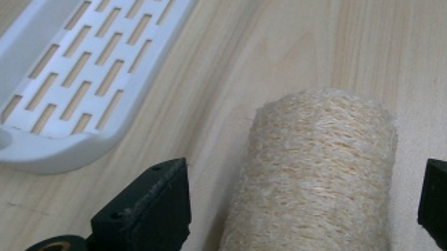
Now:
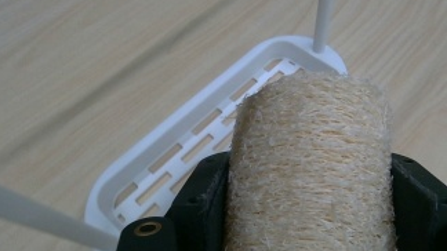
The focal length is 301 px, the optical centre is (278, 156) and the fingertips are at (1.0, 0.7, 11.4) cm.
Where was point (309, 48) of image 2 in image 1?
out of view
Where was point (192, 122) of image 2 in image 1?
[59, 19]
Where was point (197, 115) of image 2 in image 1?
[63, 7]
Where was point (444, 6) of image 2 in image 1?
out of view
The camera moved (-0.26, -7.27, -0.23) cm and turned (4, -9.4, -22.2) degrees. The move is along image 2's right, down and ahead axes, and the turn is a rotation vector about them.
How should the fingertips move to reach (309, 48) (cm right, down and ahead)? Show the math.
Match in image 1: out of view, so can't triangulate
Estimated depth ~ 19.0 cm
Right of the camera = (x - centre x) * depth / focal length = (309 - 278) * 19.0 / 301 = 2.0 cm
Down from the camera = (y - centre y) * depth / focal length = (48 - 156) * 19.0 / 301 = -6.8 cm
Offset = (right, down, depth) - fingertips = (2.0, -6.8, 19.0) - (1.0, 0.7, 11.4) = (1.0, -7.5, 7.6) cm
Would the fingertips close on that exact spot? no
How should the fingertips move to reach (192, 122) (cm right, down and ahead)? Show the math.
Match in image 1: (59, 19)
Lens distortion: small
Corrected for the turn = (59, 19) rotated by (-4, 9.4, 22.2) degrees = (186, -2)
Shift in y = -2 - 122 = -124 px
Pixels from centre = -2 - 156 = -158 px
Depth = (focal length * move down - pixels from centre * move ahead) / shift = (301 * (-7.27) - (-158) * (-0.23)) / (-124) = (-2188.27 - 36.34) / (-124) = -2224.61 / (-124) = 17.9 cm
Right of the camera = (x - centre x) * depth / focal length = (192 - 278) * 17.9 / 301 = -5.1 cm
Down from the camera = (y - centre y) * depth / focal length = (122 - 156) * 17.9 / 301 = -2.0 cm
Offset = (right, down, depth) - fingertips = (-5.1, -2.0, 17.9) - (1.0, 0.7, 11.4) = (-6.1, -2.7, 6.5) cm
Would the fingertips close on that exact spot? no
